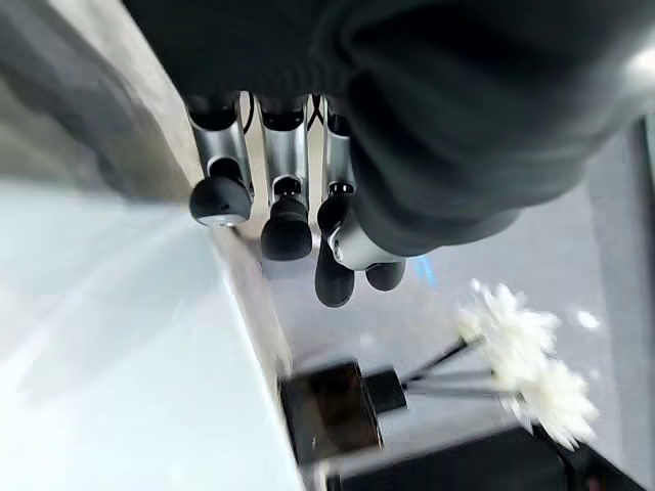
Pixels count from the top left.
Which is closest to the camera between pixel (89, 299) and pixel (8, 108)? Pixel (8, 108) is in front.
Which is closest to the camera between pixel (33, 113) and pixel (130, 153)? Pixel (33, 113) is in front.
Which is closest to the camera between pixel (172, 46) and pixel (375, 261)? Pixel (172, 46) is in front.
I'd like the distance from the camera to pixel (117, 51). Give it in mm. Around 125 millimeters.
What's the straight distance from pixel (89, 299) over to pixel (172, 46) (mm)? Around 79 millimeters.
